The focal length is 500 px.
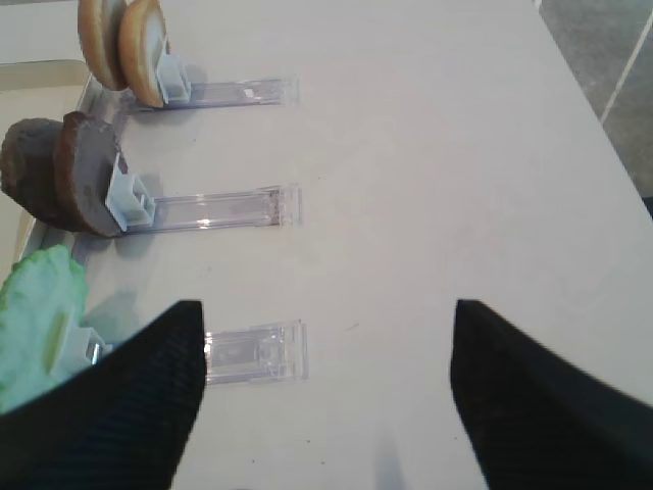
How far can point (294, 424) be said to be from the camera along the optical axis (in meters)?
0.301

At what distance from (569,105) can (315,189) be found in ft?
0.831

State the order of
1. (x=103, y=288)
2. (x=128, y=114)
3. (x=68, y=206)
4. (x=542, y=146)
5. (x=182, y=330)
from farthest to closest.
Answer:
1. (x=128, y=114)
2. (x=542, y=146)
3. (x=103, y=288)
4. (x=68, y=206)
5. (x=182, y=330)

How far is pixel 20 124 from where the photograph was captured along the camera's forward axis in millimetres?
353

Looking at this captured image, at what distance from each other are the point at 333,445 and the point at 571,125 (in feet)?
1.135

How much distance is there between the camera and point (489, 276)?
1.176 feet

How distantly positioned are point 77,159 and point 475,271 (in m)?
0.283

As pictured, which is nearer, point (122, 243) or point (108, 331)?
point (108, 331)

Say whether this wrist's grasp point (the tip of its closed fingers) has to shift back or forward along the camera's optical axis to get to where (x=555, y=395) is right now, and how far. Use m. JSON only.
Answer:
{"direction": "back", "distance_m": 0.046}

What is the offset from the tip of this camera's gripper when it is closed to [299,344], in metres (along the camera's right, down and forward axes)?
(-0.020, 0.052, 0.210)

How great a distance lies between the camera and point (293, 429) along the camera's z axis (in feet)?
0.983

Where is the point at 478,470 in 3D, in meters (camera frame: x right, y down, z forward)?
(0.083, 0.135, 0.282)

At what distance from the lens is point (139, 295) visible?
1.181 feet

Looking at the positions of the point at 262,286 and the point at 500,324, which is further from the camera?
the point at 262,286

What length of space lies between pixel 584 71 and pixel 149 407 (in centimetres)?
196.4

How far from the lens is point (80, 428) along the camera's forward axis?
2.60 inches

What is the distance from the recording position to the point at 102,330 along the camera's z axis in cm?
34.5

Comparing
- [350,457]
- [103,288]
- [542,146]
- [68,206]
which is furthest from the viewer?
[542,146]

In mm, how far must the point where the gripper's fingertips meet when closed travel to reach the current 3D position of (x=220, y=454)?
210

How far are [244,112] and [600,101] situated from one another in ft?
5.035

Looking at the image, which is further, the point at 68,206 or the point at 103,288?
the point at 103,288

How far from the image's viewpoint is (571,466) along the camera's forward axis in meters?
0.068

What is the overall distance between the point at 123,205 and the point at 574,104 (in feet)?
1.328

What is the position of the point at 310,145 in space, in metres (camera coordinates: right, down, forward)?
(-0.017, -0.076, 0.448)

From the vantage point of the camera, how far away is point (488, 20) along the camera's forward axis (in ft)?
1.829

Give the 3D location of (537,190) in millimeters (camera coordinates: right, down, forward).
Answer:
(168, -32, 405)

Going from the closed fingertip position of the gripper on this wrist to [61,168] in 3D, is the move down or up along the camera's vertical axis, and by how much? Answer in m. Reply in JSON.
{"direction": "up", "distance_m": 0.064}
